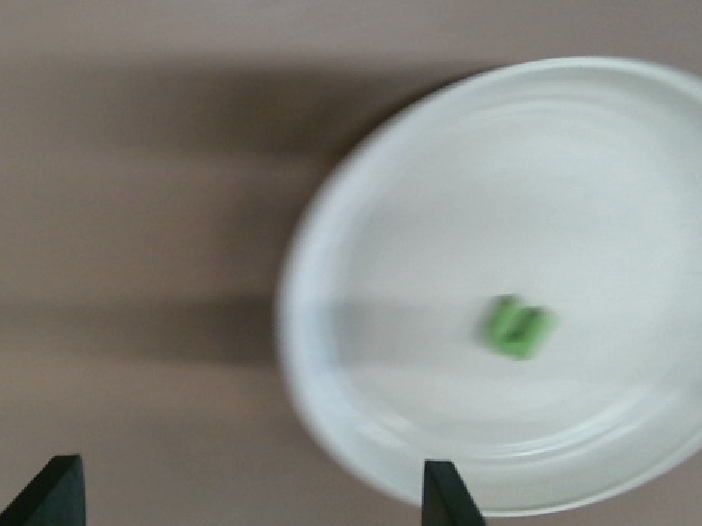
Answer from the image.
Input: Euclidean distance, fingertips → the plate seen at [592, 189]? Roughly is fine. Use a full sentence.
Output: The separation between the fingertips and the plate measures 16 cm.
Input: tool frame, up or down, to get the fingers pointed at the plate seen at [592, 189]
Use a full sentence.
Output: For pointing at the plate seen at [592, 189], the required vertical shift in the end effector's frame is up.
